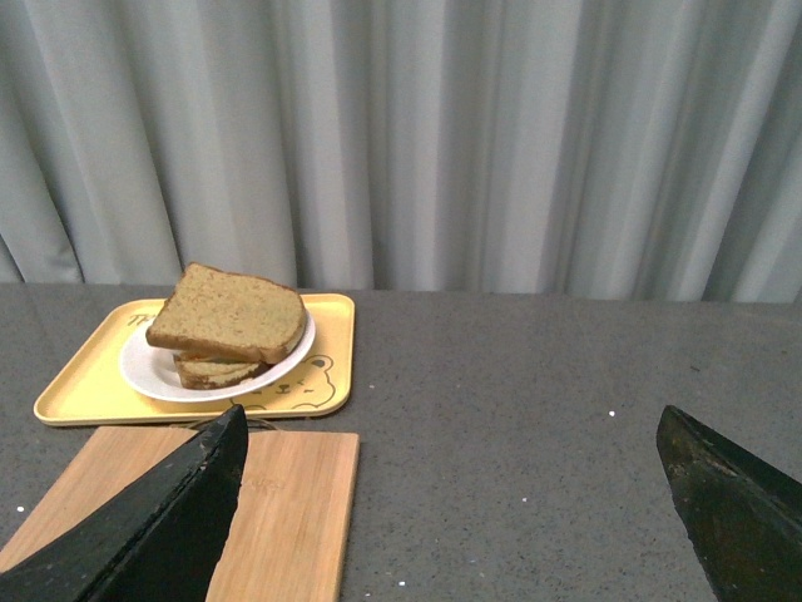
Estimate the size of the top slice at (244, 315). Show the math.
Real size ≈ 14.0 cm
Edges: (166, 303), (304, 325)
Size in the image = √((304 - 166)² + (325 - 303)²) = 140 px
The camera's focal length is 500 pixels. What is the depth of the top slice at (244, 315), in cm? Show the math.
Distance = focal length · real size / size in the image = 500 · 14.0 / 140 = 50.0 cm
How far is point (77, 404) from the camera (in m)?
0.506
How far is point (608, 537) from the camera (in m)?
0.376
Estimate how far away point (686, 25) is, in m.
0.531
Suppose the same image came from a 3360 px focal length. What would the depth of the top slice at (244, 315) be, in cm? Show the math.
Distance = focal length · real size / size in the image = 3360 · 14.0 / 140 = 336.0 cm
